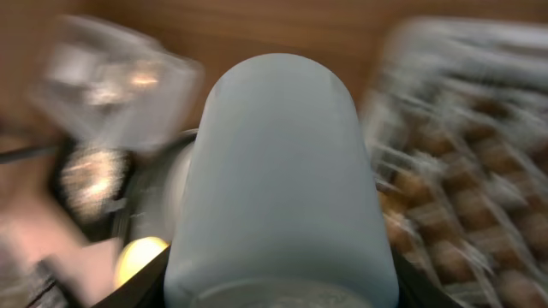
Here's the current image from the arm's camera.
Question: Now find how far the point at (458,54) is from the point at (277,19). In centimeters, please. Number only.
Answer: 27.6

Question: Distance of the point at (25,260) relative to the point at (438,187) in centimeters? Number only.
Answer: 89.3

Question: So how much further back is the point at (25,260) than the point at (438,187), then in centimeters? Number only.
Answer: 38.8

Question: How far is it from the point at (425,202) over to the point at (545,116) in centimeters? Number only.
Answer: 12.7

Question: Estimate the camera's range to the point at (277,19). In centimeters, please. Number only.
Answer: 43.7

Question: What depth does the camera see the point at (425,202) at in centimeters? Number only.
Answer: 28.6

